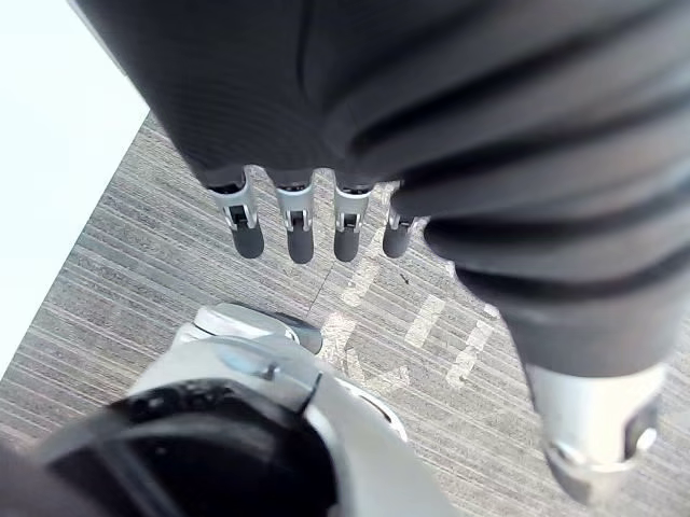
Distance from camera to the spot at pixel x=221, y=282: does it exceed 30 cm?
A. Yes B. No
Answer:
A
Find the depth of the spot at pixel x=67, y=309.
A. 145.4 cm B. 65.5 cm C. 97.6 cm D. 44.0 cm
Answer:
B
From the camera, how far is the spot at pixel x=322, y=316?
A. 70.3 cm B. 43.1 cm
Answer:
A
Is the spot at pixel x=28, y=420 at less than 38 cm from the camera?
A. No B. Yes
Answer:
A
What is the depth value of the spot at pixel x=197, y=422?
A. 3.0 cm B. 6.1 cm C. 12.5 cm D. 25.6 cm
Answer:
B
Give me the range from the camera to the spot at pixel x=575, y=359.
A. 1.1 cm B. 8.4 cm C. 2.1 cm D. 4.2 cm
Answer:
B
